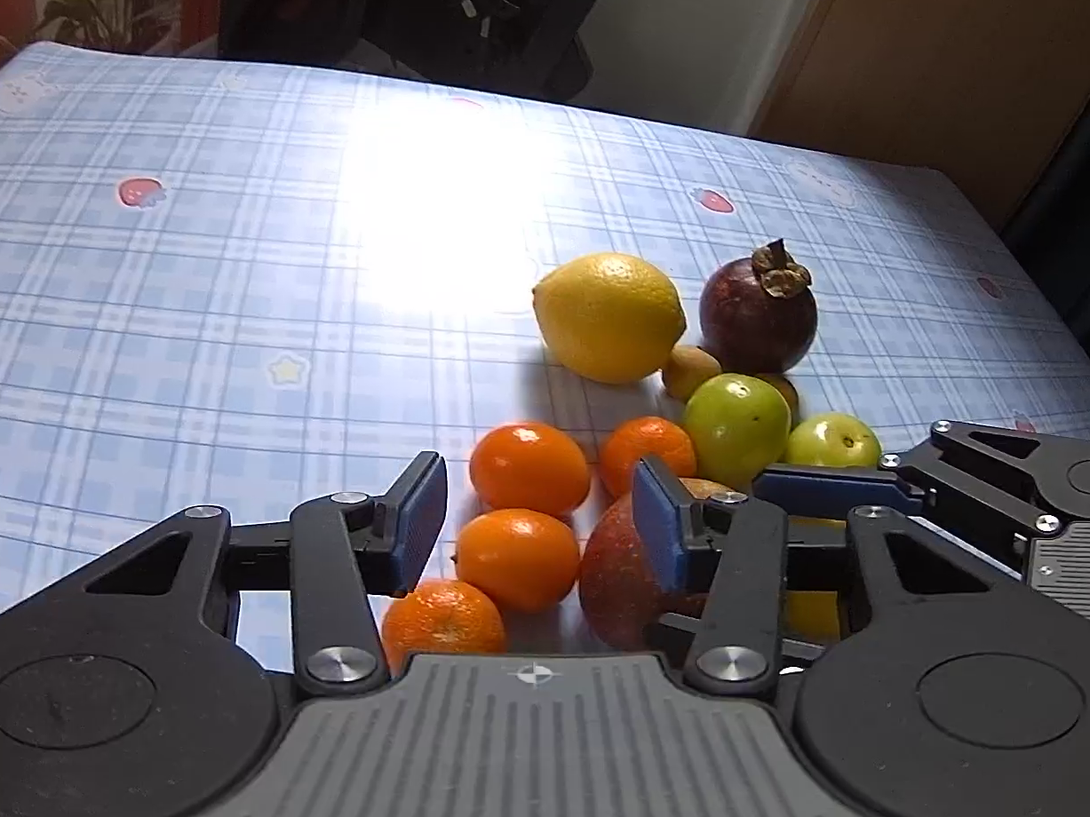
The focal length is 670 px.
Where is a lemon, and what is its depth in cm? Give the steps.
Pixel: (606, 313)
Opposite edges: (544, 340), (678, 295)
Size in pixels = √((678 − 544)² + (340 − 295)²) = 141 px
Real size ≈ 5.8 cm
Depth = focal length × real size / size in pixels = 670 × 5.8 / 141 = 27.6 cm
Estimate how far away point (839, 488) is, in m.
0.193
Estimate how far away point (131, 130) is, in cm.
33.4
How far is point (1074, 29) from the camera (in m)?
0.455
